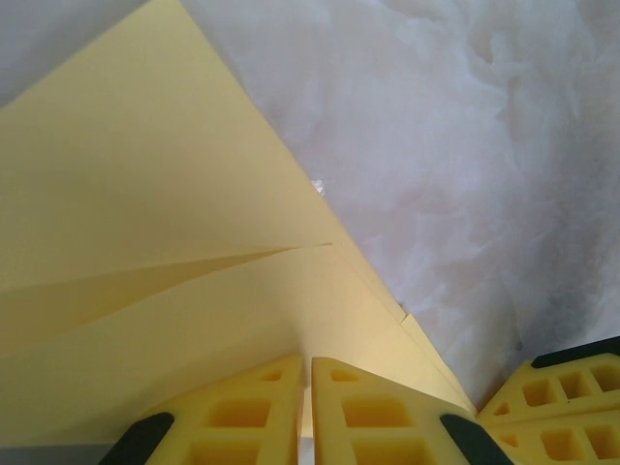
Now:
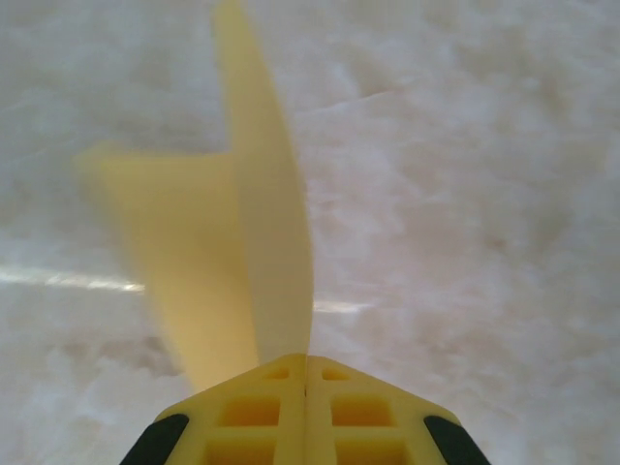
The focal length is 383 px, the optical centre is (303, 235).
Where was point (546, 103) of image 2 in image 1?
out of view
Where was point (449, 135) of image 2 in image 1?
out of view
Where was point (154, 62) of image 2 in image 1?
out of view
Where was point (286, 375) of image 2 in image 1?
on the gripper
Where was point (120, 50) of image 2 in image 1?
out of view
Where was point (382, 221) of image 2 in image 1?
[561, 102]
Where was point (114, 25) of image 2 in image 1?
out of view
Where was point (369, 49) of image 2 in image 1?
out of view
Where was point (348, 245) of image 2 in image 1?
[532, 148]
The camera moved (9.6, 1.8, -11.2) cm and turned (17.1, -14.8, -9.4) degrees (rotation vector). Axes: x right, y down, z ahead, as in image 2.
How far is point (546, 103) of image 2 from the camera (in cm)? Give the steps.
In image 1: out of view, so can't triangulate
Estimated depth ≈ 29.1 cm
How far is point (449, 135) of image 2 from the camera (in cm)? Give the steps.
In image 1: out of view, so can't triangulate
Estimated depth ≈ 25.9 cm
